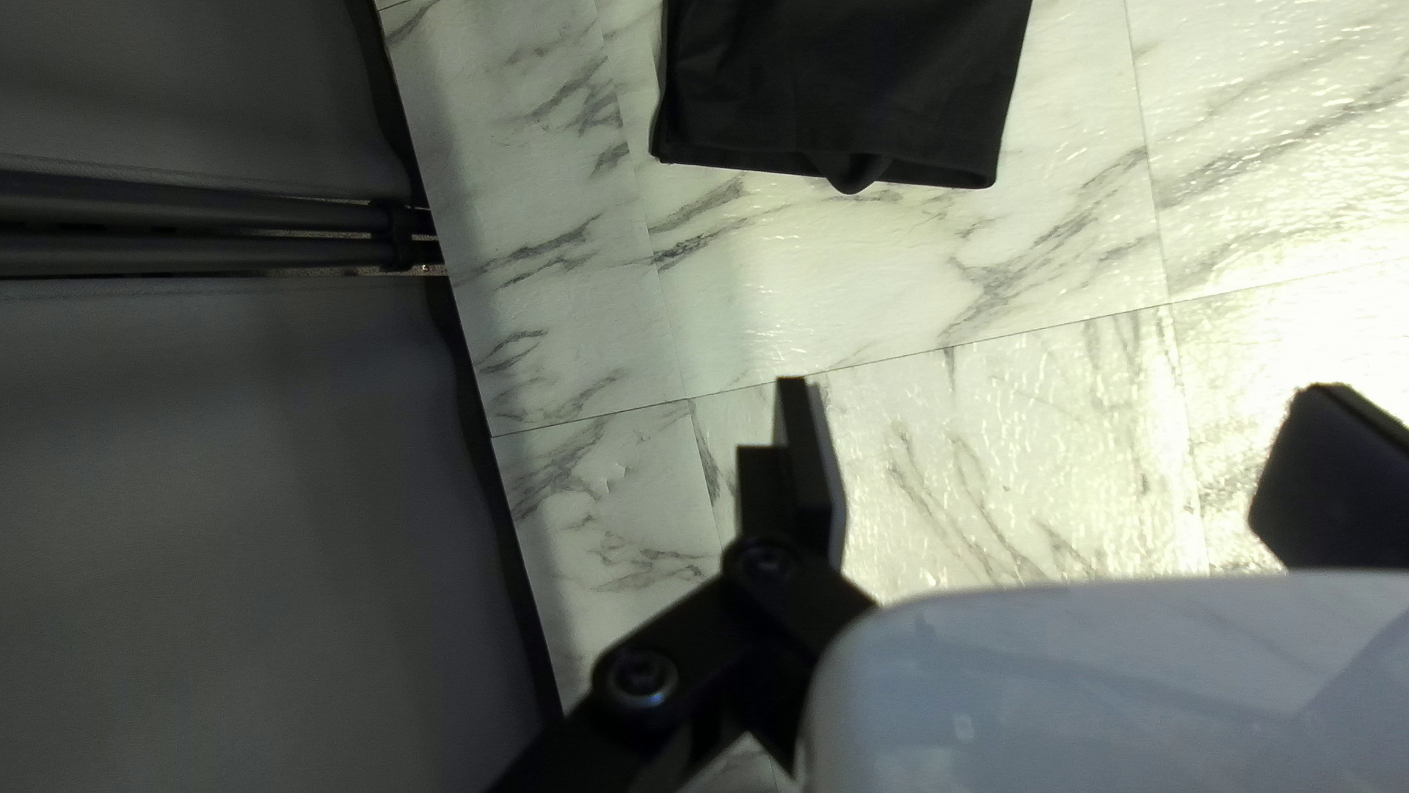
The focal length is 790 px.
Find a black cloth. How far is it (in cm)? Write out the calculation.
Location: (848, 92)
Edge pixels: (663, 96), (1010, 96)
Apparent size = 1010 - 663 = 347 px
Physical size ≈ 21.4 cm
Depth = focal length × physical size / apparent size = 790 × 21.4 / 347 = 48.7 cm
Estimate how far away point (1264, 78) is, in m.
0.444
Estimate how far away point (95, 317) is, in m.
0.358
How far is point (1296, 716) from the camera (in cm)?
6.4
